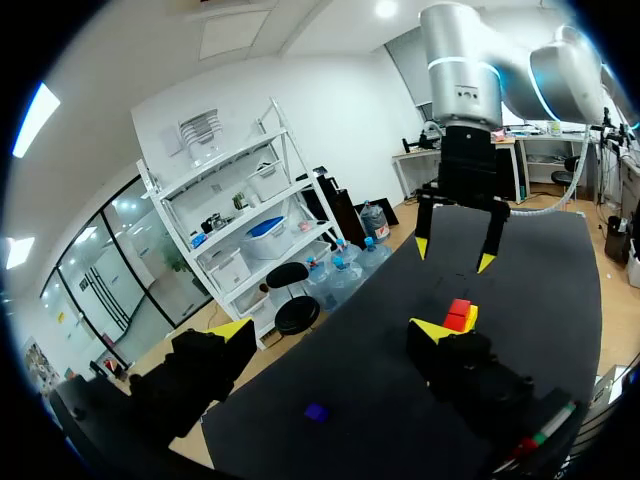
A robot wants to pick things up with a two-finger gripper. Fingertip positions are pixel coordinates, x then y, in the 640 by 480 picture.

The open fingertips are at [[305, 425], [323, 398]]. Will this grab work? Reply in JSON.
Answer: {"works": true}

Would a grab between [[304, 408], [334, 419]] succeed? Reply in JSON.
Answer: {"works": true}

